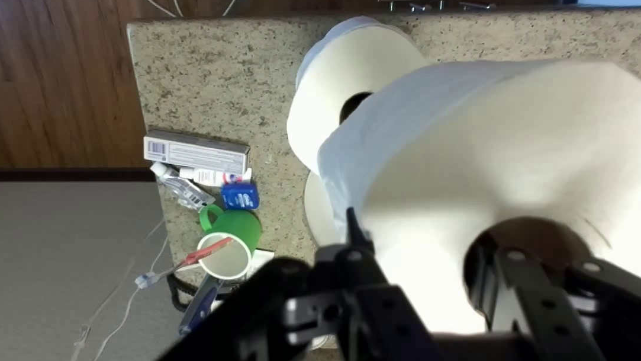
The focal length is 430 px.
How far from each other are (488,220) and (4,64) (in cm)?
187.4

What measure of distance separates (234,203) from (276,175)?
0.07 metres

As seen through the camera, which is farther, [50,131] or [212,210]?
[50,131]

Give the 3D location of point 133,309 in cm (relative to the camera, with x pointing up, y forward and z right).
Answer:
(-25.8, 87.4, -37.4)

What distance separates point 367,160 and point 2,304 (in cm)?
110.3

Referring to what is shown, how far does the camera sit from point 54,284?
1.02 m

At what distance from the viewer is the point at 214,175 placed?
0.64 meters

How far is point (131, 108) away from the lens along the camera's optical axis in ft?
5.17

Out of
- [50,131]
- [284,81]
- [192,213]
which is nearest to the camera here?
[284,81]

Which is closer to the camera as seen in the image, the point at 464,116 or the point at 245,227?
the point at 464,116

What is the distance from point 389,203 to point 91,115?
170.1 centimetres

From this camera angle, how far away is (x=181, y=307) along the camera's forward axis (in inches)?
30.21

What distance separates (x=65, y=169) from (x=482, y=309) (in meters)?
1.86

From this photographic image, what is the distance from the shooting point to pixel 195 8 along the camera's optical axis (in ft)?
4.65

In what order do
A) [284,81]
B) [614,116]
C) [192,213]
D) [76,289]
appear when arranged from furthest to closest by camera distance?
1. [76,289]
2. [192,213]
3. [284,81]
4. [614,116]

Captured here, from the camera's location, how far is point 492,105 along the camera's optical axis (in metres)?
0.14

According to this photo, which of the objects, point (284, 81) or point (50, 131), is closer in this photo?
point (284, 81)

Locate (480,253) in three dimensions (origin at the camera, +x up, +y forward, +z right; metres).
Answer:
(-0.023, 0.134, 0.050)

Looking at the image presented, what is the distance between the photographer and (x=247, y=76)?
59.0 centimetres

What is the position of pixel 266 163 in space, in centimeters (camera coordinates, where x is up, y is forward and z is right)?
(2.5, 63.7, -7.9)

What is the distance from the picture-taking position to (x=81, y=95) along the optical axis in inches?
61.91

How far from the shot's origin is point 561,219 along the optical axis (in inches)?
5.66

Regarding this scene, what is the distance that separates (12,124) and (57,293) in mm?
968
